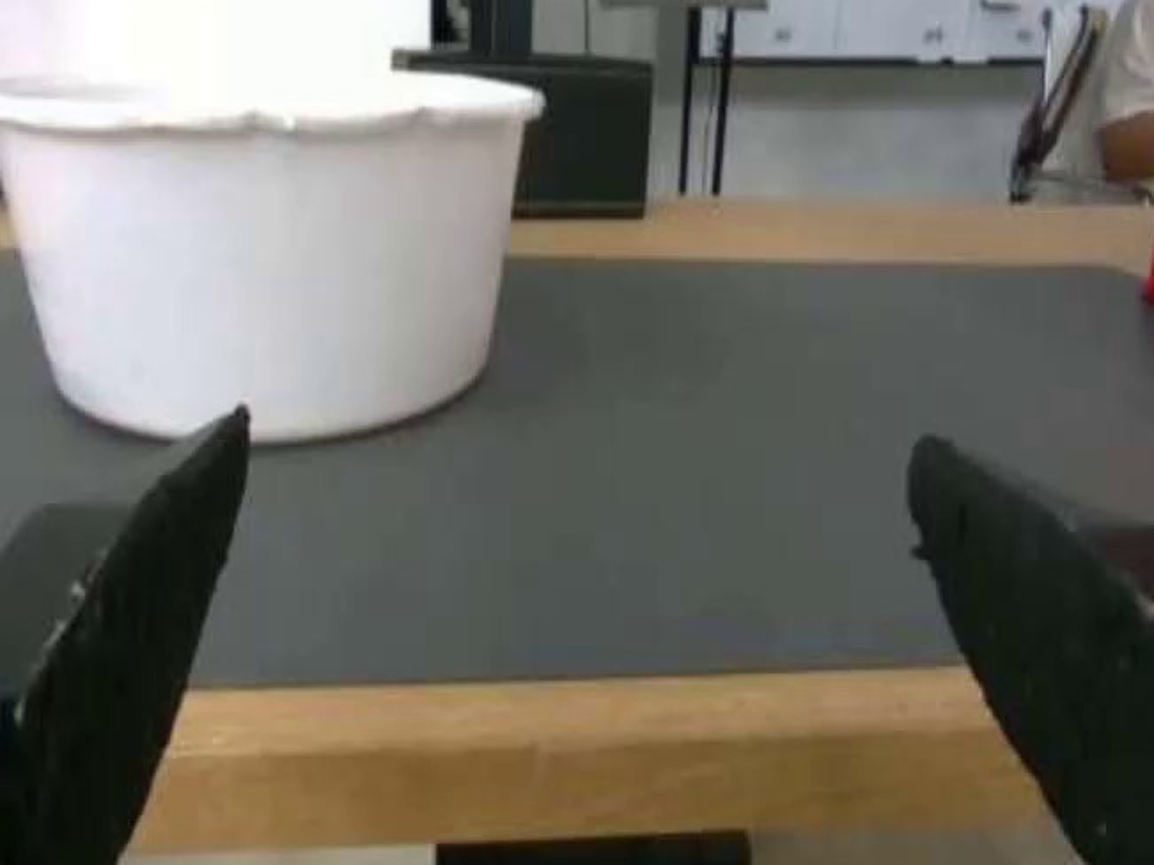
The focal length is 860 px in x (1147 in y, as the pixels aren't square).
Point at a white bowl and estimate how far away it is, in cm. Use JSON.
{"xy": [277, 250], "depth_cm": 29.4}
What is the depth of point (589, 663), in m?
0.234
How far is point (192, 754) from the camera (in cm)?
21.0
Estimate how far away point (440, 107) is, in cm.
29.8
